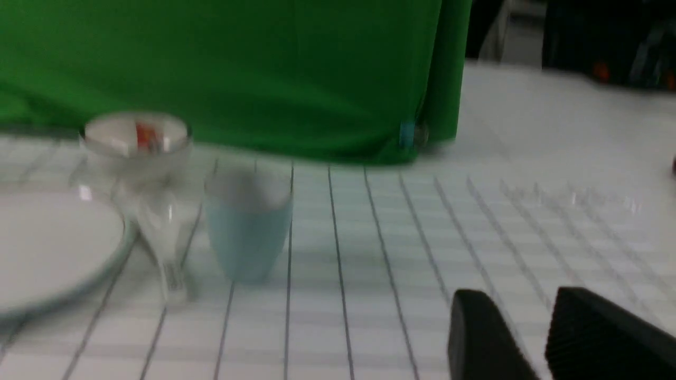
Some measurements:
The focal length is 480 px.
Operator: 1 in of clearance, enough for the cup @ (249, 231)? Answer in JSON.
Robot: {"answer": false}
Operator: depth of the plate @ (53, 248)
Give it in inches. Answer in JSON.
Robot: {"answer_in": 16.2}
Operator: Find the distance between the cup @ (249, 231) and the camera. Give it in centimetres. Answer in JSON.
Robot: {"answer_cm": 37.9}
